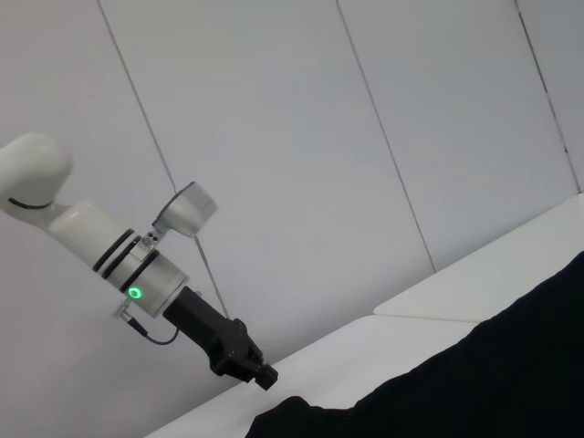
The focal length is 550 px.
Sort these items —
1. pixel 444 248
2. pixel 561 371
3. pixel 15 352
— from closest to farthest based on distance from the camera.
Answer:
pixel 561 371, pixel 15 352, pixel 444 248

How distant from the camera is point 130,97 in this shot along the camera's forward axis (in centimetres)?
85.3

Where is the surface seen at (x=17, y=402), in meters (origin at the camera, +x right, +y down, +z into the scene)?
(-0.370, 0.242, 0.739)

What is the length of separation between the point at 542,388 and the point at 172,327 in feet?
1.76

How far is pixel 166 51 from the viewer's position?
0.88m

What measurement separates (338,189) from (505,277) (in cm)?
31.1

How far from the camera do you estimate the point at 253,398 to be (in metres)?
0.72

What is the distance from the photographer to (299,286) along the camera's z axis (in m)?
0.93

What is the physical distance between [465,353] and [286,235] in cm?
40.5

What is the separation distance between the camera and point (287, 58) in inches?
37.53

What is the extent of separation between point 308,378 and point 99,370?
0.30 meters

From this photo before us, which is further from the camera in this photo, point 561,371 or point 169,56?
point 169,56

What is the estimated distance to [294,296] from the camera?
0.92m

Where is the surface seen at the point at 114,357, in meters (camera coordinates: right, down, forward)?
(-0.262, 0.196, 0.799)

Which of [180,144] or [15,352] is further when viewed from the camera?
[180,144]

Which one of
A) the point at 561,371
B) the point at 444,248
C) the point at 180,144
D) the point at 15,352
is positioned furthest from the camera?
the point at 444,248

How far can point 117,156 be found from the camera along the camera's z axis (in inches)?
32.93

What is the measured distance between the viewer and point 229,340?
1.939 ft

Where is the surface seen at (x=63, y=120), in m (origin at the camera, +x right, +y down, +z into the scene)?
(-0.341, -0.146, 0.814)

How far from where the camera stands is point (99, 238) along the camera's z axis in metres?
0.54

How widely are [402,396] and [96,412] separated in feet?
1.51

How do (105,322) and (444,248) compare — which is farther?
(444,248)

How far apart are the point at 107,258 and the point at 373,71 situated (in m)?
0.65
